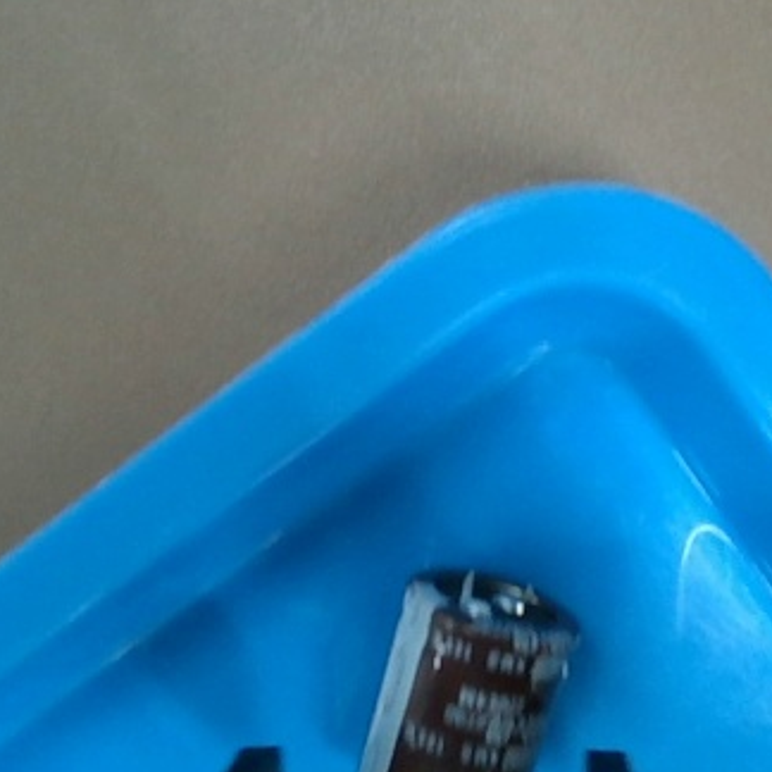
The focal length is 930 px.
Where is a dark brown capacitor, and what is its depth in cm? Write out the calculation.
Location: (463, 727)
Endpoints: (376, 707), (539, 752)
Span in pixels = √((539 - 376)² + (752 - 707)²) = 169 px
Real span ≈ 2.7 cm
Distance from the camera = focal length × real span / span in pixels = 930 × 2.7 / 169 = 14.9 cm
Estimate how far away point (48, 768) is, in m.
0.174
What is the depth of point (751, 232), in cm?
15.9
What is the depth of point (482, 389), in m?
0.157
